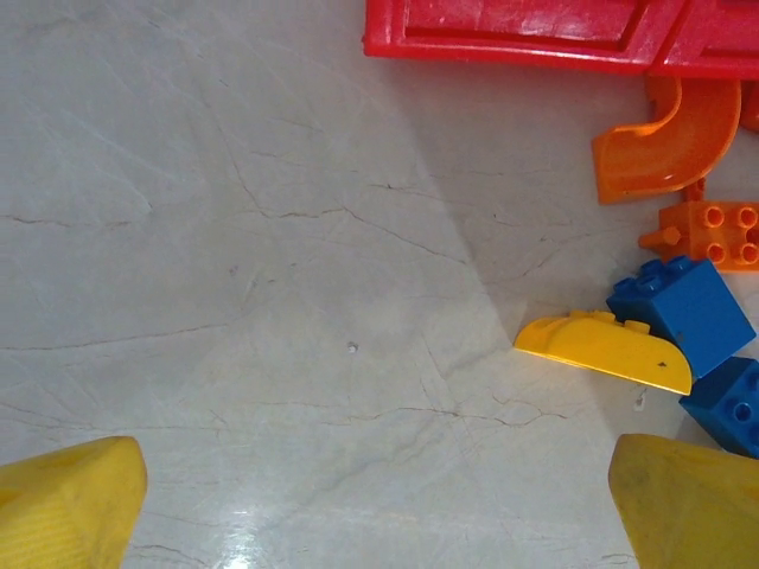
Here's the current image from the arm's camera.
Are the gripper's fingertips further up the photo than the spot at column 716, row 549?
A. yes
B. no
A.
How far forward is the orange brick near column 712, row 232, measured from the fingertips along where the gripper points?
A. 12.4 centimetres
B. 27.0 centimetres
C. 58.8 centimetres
A.
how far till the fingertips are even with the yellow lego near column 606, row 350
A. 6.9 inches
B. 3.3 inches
B.
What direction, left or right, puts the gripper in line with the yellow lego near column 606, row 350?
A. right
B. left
A.
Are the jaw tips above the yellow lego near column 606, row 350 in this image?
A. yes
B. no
B.
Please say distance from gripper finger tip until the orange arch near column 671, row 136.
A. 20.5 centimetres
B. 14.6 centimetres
A.
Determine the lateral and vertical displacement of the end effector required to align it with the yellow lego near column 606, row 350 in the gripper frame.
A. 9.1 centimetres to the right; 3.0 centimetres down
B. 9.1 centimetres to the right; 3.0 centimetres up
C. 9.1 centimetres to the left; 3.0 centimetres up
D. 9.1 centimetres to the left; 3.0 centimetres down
A.
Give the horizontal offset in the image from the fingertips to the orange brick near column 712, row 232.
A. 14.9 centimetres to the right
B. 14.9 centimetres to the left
A.
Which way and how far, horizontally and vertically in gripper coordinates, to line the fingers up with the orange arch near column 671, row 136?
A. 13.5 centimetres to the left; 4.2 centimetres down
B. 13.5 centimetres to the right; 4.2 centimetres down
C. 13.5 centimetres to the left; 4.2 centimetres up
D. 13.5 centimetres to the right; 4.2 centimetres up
D.
